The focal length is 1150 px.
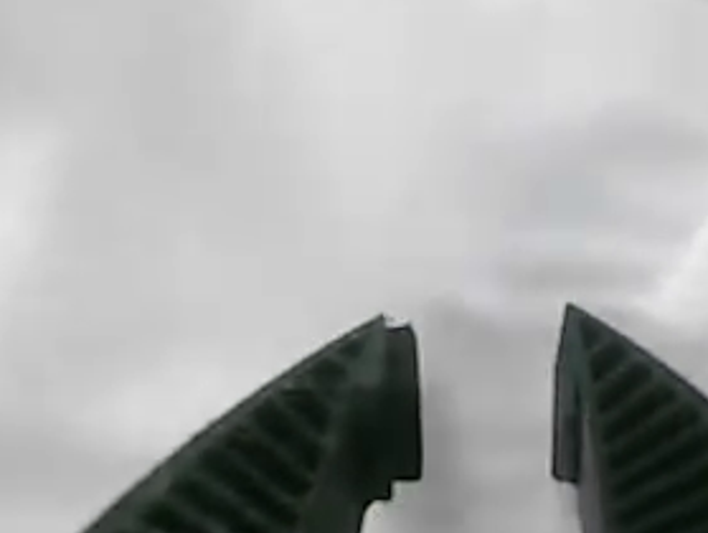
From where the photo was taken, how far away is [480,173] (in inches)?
5.56

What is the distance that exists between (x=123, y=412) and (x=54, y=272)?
1.8cm

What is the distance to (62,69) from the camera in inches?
5.66

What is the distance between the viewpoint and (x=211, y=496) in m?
0.105

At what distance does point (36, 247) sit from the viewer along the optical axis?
14.2cm

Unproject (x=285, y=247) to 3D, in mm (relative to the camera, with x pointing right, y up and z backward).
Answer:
(-8, 2, -144)

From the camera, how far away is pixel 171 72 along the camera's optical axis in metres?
0.144

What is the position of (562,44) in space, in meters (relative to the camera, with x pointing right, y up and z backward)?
(0.026, 0.028, -0.140)

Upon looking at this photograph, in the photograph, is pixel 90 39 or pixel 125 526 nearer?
pixel 125 526

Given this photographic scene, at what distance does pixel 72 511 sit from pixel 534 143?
0.070m

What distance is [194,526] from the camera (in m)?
0.101

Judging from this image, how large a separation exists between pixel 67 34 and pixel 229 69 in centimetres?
2.0

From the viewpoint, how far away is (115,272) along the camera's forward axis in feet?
0.469

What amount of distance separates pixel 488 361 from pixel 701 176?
3.6 centimetres

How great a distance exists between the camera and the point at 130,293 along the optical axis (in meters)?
0.143

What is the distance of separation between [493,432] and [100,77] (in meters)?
0.065

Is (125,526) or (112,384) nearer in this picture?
(125,526)

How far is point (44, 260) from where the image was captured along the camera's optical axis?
0.465 ft

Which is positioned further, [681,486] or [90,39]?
[90,39]

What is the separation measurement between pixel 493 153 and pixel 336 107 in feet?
0.067

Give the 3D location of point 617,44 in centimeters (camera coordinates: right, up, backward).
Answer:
(3.3, 2.8, -14.0)
